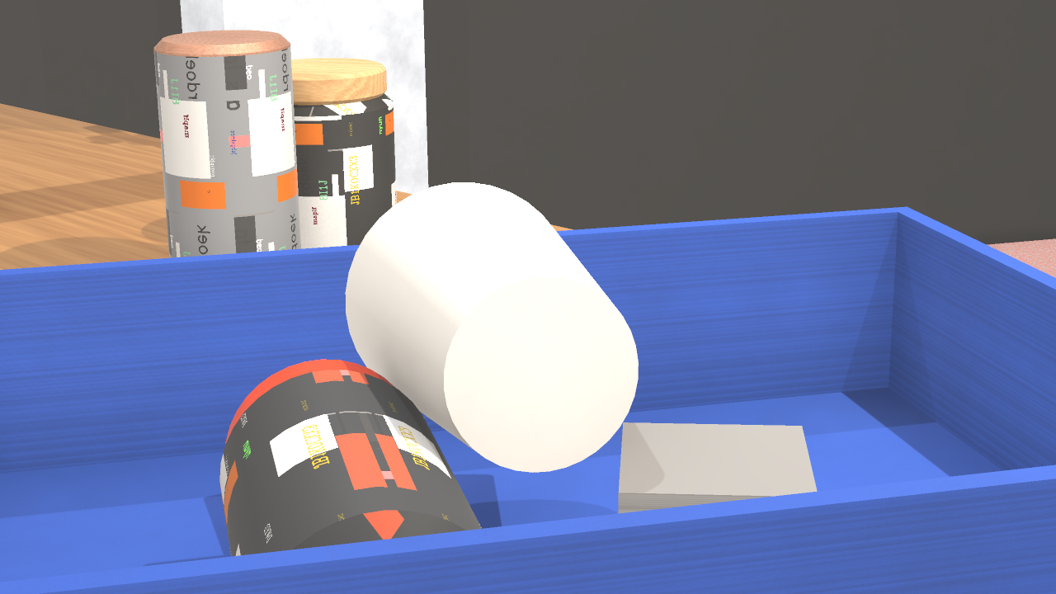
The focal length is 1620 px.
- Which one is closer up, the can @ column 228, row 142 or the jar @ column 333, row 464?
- the jar
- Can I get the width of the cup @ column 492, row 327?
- roughly 66 millimeters
